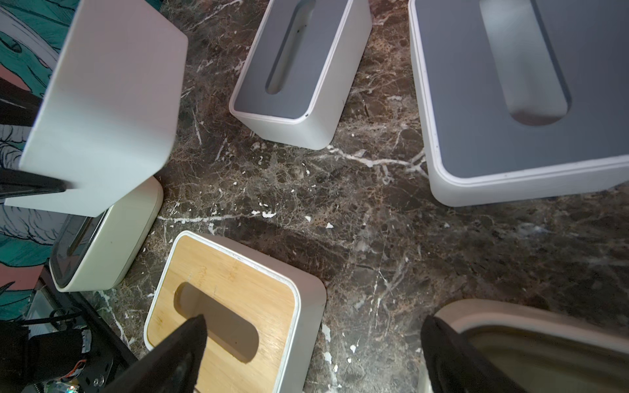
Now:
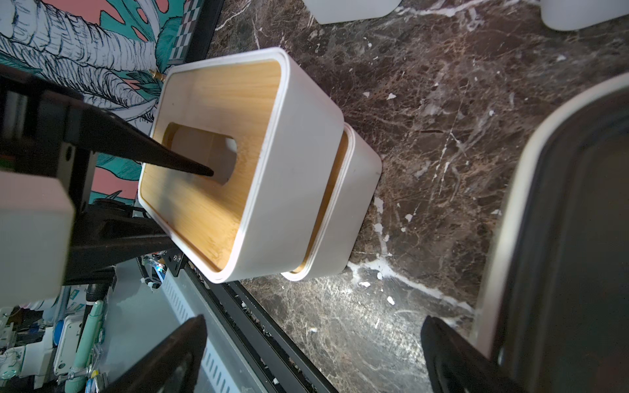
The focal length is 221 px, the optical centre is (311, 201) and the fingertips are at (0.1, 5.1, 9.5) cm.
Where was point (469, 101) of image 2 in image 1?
[390, 245]
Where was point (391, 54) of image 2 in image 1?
[326, 186]
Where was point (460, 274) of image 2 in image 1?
out of view
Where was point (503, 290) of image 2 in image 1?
out of view
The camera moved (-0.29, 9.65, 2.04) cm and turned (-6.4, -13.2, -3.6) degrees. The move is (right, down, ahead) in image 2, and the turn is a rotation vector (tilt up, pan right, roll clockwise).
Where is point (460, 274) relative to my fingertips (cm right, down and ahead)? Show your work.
Match in image 1: out of view, so can't triangulate
Depth by eye ~ 15.9 cm
Right of the camera ~ 10.7 cm
Down from the camera ~ 4.9 cm
Offset = (right, down, depth) - fingertips = (10.7, 4.9, 15.9) - (0.1, 5.1, 9.5) = (10.6, -0.2, 6.4) cm
If I closed now, would that point be between the fingertips? no
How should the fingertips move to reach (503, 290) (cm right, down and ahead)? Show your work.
Match in image 1: out of view, so can't triangulate
Depth by eye ~ 9.2 cm
Right of the camera ~ 8.0 cm
Down from the camera ~ 3.5 cm
Offset = (right, down, depth) - fingertips = (8.0, 3.5, 9.2) - (0.1, 5.1, 9.5) = (7.9, -1.6, -0.3) cm
If I closed now, would that point be between the fingertips? no
